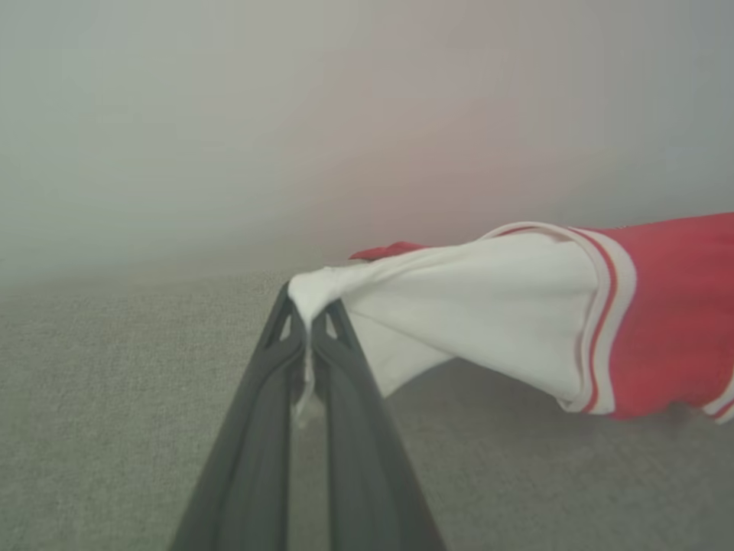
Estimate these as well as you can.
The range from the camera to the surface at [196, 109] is 0.335 m.
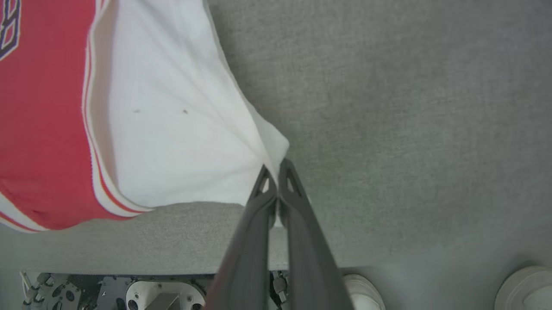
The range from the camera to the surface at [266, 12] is 0.121 m.
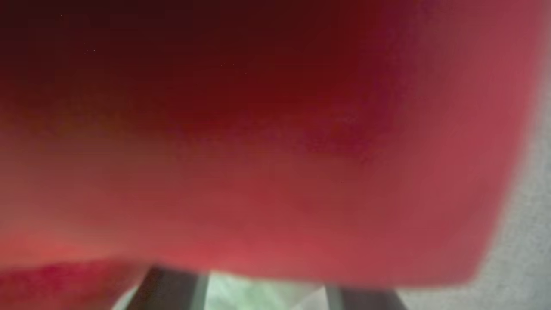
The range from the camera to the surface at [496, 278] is 0.116 m.
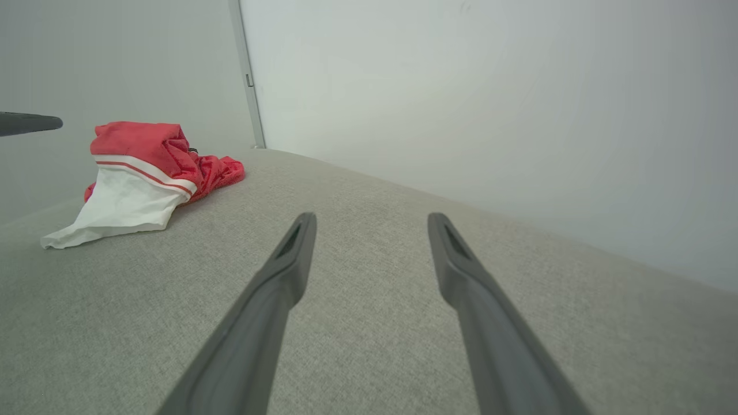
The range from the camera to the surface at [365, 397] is 0.156 m.
